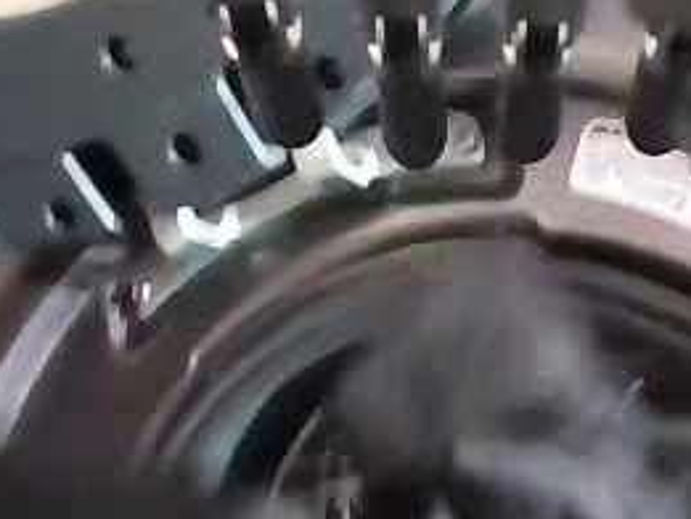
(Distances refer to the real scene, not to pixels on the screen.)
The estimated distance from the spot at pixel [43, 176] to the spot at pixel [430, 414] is 0.209 meters.
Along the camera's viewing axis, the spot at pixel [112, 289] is 0.395 meters out.
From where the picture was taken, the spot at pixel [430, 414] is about 0.200 meters away.
